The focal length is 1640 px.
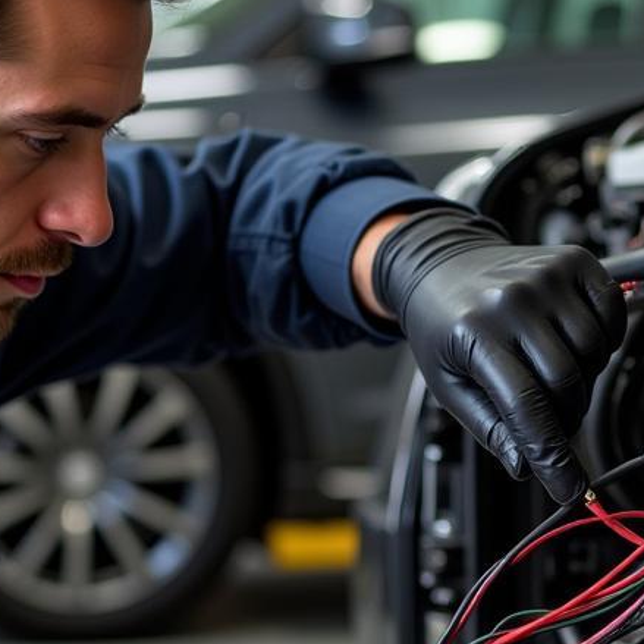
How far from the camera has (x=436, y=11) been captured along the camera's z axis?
3.67 m

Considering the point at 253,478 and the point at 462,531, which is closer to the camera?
the point at 462,531

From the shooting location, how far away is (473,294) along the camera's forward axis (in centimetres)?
111

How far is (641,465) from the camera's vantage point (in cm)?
104

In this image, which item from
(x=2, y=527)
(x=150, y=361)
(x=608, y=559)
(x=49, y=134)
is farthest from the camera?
(x=2, y=527)

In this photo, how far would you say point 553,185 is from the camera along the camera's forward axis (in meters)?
1.51

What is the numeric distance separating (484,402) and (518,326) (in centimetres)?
9

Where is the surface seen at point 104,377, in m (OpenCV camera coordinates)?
(-0.44, 0.11, 3.29)

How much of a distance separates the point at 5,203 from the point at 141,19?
0.16 meters

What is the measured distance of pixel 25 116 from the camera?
3.53 feet

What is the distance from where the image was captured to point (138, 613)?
3325mm

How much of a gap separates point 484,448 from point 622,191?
1.08ft

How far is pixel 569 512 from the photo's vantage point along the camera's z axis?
109 centimetres

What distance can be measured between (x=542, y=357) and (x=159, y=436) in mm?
2330

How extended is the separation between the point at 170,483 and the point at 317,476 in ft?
1.01

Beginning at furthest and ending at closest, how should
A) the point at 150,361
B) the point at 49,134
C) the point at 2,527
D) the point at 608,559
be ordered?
1. the point at 2,527
2. the point at 150,361
3. the point at 608,559
4. the point at 49,134

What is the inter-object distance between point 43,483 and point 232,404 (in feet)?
1.36

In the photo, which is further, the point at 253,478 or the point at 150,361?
the point at 253,478

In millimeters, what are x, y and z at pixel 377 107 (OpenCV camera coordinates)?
(111, -426, 3286)

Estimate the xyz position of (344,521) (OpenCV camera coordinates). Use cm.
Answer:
(5, 42, 347)

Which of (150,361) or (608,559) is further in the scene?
(150,361)

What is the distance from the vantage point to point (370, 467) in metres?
3.40

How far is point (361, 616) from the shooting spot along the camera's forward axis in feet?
5.23
